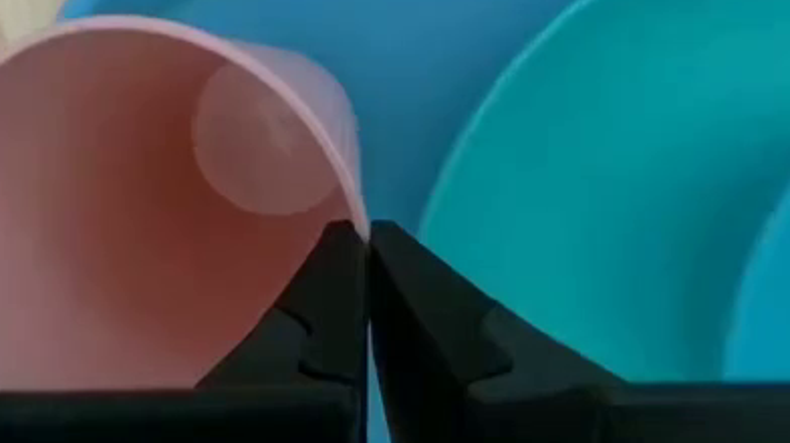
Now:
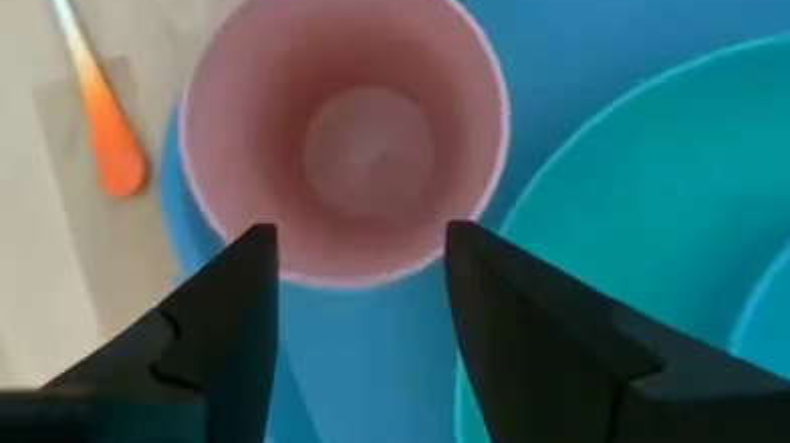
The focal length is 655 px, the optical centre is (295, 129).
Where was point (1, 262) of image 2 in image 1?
out of view
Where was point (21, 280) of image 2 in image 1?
out of view
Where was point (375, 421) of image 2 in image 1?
hidden
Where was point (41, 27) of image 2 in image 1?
out of view
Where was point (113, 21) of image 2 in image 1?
out of view
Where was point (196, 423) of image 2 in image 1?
on the gripper
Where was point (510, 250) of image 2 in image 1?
on the gripper
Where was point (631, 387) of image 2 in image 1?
on the gripper
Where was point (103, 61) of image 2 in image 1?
out of view
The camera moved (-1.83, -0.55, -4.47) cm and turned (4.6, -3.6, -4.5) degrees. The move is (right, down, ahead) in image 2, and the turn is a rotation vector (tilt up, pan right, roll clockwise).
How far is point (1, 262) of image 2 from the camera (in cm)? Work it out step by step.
Same point in image 1: out of view, so can't triangulate
Estimated depth ≈ 28.5 cm
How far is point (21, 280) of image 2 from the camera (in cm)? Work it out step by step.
Same point in image 1: out of view, so can't triangulate
Estimated depth ≈ 28.3 cm
